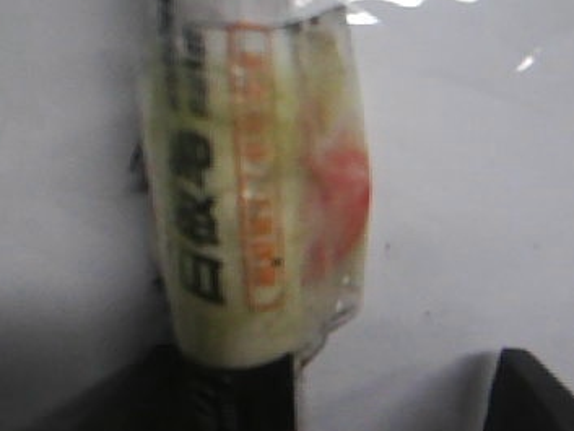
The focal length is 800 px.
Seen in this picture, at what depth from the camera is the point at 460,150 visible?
118mm

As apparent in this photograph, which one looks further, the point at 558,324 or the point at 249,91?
the point at 558,324

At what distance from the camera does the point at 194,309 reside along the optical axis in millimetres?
93

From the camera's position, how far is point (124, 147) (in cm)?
11.4

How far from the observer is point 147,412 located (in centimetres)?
9.3

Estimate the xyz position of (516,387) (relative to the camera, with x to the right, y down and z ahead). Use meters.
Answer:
(0.029, 0.022, 0.102)

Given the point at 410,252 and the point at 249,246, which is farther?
the point at 410,252

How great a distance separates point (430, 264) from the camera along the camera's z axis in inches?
4.86

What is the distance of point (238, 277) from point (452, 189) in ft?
0.143

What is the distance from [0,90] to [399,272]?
0.205 ft

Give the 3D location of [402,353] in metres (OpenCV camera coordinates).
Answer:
(0.018, 0.022, 0.128)

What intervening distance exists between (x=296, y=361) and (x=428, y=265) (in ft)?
0.113

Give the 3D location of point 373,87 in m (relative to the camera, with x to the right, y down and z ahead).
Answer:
(0.012, -0.018, 0.113)

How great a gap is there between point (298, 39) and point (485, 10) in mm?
36

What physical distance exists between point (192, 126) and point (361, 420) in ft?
0.219

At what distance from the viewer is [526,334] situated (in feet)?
0.425

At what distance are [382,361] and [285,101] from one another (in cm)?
5.7

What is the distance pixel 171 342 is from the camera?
12.4cm

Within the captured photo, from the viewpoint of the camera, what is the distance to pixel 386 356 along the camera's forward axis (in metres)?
0.128

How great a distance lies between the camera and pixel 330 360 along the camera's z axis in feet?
0.416
